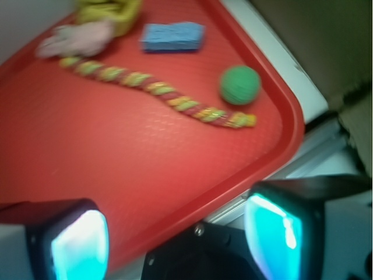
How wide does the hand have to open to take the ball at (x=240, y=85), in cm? 4.2 centimetres.
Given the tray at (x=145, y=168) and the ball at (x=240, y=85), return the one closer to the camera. The ball.
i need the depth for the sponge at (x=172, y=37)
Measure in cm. 22.1 centimetres.
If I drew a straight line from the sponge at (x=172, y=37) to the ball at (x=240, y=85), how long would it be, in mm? 101 millimetres.
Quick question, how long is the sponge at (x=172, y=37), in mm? 74 millimetres.
